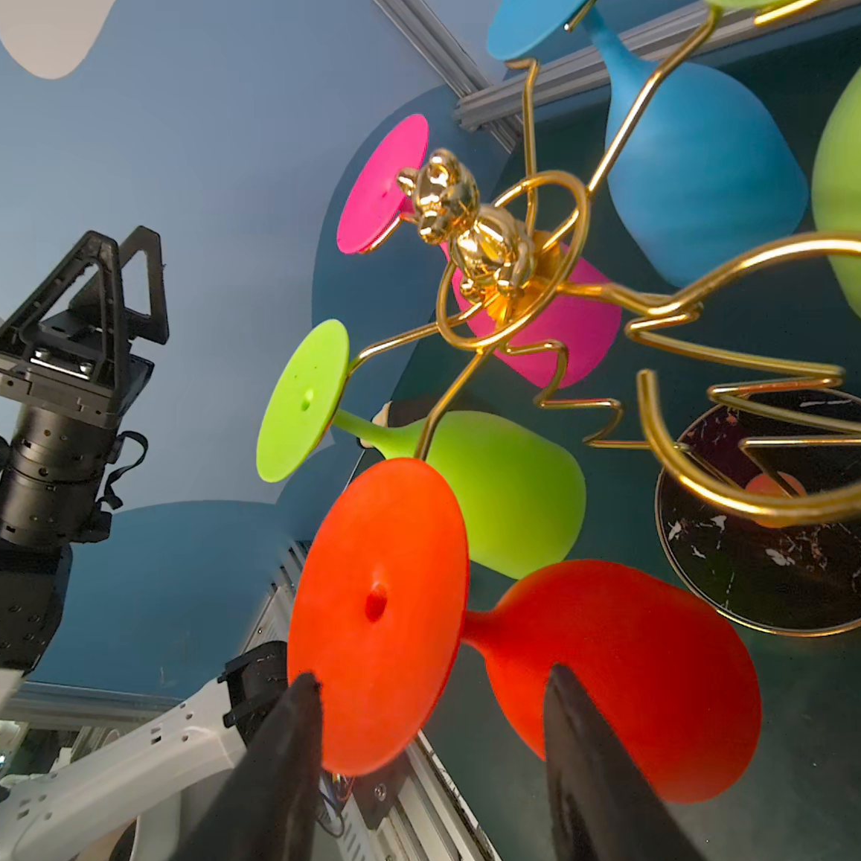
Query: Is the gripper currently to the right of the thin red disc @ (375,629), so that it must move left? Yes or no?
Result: Yes
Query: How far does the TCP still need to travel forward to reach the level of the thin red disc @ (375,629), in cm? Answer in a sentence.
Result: Only counting the approach direction, the thin red disc @ (375,629) is forward of the fingertip plane by 3cm.
